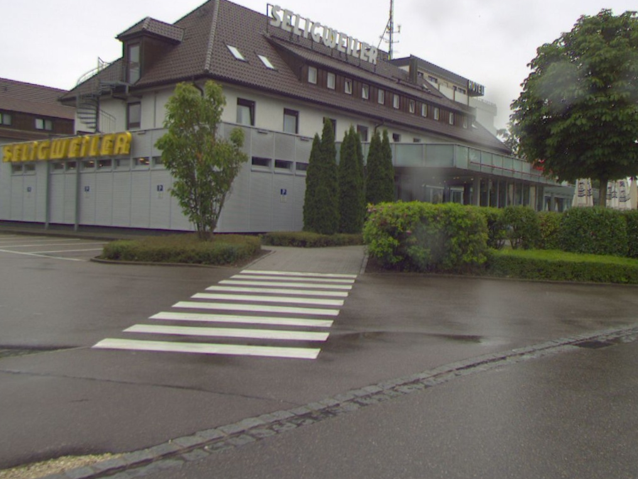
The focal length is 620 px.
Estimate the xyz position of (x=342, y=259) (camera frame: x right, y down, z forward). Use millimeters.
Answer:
(570, 462, 15393)

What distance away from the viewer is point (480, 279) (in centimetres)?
1269

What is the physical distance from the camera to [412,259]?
13.8 m

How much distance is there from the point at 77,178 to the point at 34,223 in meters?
4.46

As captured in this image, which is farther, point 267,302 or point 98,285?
point 98,285

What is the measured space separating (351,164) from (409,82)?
26614 mm

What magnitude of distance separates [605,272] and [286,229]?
9.96 meters

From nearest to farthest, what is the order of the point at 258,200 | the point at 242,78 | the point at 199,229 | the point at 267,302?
the point at 267,302 < the point at 199,229 < the point at 258,200 < the point at 242,78

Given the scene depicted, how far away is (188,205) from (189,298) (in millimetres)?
6210

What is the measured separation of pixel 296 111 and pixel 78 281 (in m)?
21.5

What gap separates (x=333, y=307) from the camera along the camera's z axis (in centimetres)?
899

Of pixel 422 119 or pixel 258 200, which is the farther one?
pixel 422 119

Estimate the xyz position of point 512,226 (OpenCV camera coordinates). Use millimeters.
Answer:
(4917, -328, 15994)

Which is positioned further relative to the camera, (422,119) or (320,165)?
(422,119)

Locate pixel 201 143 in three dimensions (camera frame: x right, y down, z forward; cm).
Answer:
(-288, -227, 1508)

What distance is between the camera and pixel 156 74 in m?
27.9

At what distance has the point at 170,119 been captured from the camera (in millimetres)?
14842

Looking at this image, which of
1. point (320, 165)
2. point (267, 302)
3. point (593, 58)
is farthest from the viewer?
point (320, 165)

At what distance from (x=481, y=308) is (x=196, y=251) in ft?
22.6

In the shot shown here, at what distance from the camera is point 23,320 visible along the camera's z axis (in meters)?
7.56

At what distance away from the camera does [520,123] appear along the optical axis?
19.4 meters

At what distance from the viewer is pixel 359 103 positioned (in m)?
34.9

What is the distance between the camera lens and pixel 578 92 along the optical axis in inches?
685
